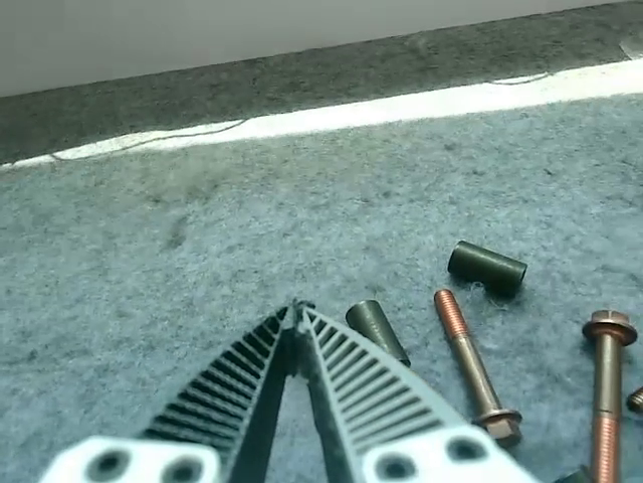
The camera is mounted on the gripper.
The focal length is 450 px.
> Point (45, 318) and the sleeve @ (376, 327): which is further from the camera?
point (45, 318)
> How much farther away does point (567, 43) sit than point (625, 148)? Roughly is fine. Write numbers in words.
four inches
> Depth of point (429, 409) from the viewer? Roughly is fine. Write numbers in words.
three inches
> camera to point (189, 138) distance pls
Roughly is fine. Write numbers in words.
fourteen inches
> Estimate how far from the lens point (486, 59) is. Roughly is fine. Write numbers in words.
fifteen inches
